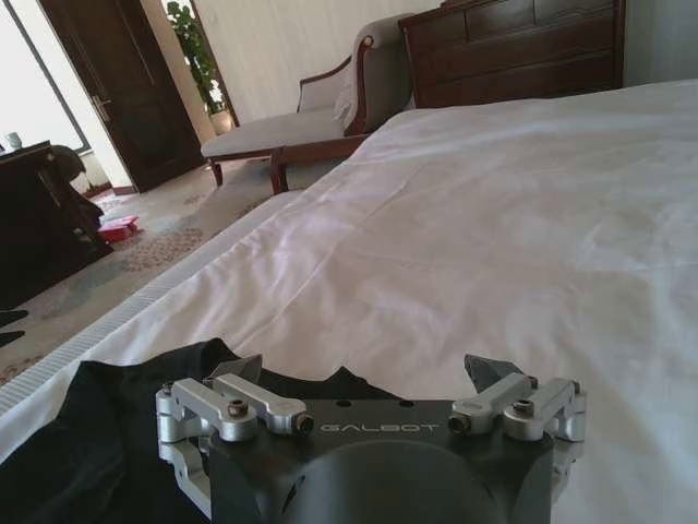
farther from camera (the spot at column 159, row 249 vs the spot at column 116, row 138) ... spot at column 116, row 138
depth to the spot at column 81, row 72 (centimetres) ... 397
estimated depth of the spot at column 327, row 59 (centimetres) ... 346
viewer distance to the spot at column 23, row 26 (centimetres) ... 398
deeper object, the spot at column 57, row 103 vs the spot at column 678, row 277 ... spot at column 57, row 103
distance from the spot at column 116, row 138 to the spot at column 57, row 103 (centimetres) ... 96
